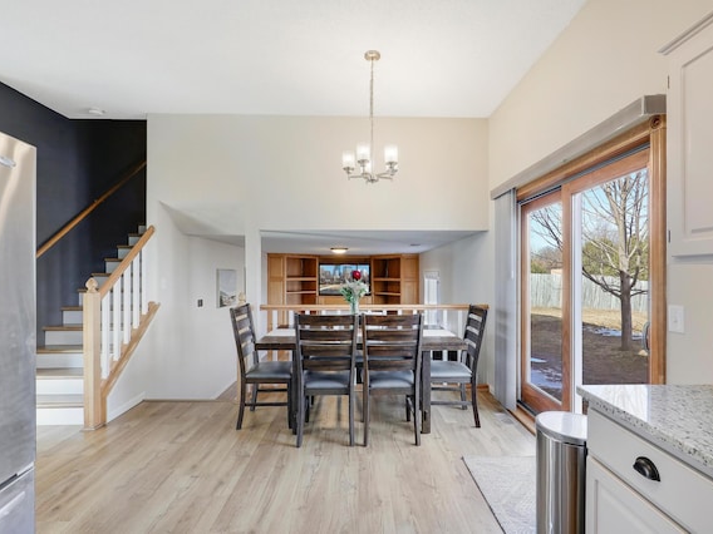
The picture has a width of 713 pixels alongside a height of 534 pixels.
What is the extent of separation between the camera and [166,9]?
8.58 feet

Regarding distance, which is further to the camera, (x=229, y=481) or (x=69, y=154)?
(x=69, y=154)

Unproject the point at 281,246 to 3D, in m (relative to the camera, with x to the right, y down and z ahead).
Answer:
(-1.17, -0.33, 6.34)

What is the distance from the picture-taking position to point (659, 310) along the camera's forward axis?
1881 millimetres

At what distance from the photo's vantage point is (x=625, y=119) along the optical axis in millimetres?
2041

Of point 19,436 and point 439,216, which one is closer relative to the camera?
point 19,436

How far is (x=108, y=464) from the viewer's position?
2852mm

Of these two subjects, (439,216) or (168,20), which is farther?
(439,216)

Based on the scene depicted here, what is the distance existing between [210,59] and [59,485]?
125 inches

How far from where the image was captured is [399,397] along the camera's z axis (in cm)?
416

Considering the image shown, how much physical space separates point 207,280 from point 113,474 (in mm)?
3173

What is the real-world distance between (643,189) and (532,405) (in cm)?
215

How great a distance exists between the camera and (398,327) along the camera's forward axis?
10.4 feet

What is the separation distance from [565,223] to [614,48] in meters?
1.19

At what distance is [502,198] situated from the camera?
3862mm

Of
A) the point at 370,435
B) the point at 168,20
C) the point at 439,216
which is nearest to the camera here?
the point at 168,20

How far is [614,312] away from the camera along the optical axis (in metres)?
2.45

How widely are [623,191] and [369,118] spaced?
8.91 ft

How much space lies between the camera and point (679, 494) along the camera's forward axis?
1.00 meters

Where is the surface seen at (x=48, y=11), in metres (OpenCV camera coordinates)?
(-1.99, -1.65, 2.66)

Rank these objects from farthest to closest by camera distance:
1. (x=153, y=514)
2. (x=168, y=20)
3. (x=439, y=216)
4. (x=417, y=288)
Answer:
(x=417, y=288) → (x=439, y=216) → (x=168, y=20) → (x=153, y=514)

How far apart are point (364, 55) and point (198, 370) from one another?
14.0 feet

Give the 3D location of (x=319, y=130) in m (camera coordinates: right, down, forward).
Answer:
(-0.40, -1.48, 4.37)
